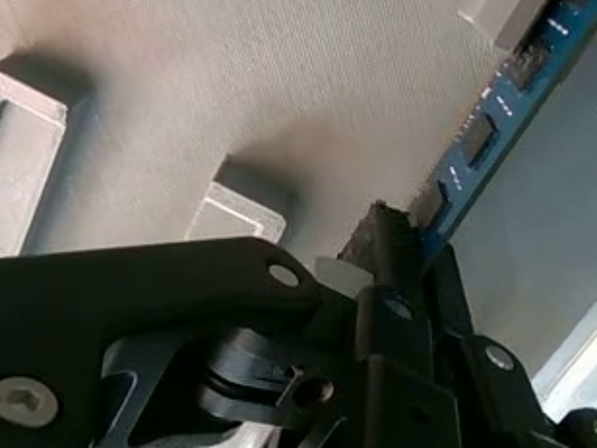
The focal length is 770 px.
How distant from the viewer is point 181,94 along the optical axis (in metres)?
0.163

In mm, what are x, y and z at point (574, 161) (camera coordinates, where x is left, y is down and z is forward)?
(-59, -13, 162)

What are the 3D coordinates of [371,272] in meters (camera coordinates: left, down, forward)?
(-0.014, 0.009, 0.142)

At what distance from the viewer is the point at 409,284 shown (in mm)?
136

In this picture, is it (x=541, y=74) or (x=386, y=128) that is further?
(x=386, y=128)

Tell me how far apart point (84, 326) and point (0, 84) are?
8.0 cm

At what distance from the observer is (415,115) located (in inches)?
6.33

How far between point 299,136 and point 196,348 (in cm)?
6.7

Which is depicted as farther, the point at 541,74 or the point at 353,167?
the point at 353,167

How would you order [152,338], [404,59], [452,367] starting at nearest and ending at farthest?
1. [152,338]
2. [452,367]
3. [404,59]

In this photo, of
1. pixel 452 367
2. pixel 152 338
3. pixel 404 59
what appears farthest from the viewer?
pixel 404 59

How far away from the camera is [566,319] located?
0.177 metres

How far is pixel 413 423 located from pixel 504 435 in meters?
0.018

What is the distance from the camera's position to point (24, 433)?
0.073 metres

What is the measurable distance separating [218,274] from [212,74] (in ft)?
0.204

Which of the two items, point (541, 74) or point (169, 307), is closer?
point (169, 307)

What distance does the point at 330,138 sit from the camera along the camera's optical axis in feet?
0.539

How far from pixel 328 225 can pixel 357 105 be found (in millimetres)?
27

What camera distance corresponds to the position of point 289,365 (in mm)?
111

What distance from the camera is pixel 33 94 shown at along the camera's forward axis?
0.153 meters

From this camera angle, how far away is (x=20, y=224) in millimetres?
168

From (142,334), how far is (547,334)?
115 mm

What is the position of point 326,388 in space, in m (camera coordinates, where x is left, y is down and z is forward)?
(-0.004, 0.024, 0.109)
